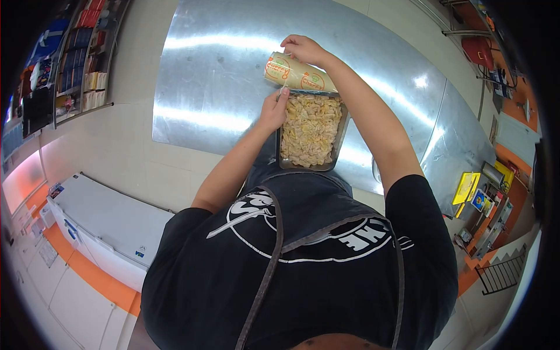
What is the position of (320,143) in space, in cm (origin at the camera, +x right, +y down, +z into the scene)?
(15.4, -13.1, 56.5)

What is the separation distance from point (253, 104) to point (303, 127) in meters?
0.187

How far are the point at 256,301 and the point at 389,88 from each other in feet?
2.477

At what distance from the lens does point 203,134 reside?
0.612 meters

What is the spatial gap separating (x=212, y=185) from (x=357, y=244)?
14.00 inches

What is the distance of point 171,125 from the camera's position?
1.904 ft

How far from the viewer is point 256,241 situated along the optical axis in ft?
0.714

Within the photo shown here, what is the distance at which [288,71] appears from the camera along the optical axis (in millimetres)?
430

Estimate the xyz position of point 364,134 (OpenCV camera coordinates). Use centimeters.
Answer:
(20.4, -10.8, 35.4)

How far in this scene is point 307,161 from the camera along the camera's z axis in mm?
625

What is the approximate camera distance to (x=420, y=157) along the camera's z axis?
62.0 cm

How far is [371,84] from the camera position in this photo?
0.505 meters

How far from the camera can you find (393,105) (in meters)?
0.533

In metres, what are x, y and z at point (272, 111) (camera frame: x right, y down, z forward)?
(-0.002, -0.181, 0.432)

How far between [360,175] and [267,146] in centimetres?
40.4

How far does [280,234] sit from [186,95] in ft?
1.930

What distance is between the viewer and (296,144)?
0.576 metres

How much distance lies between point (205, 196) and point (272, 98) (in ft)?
0.983
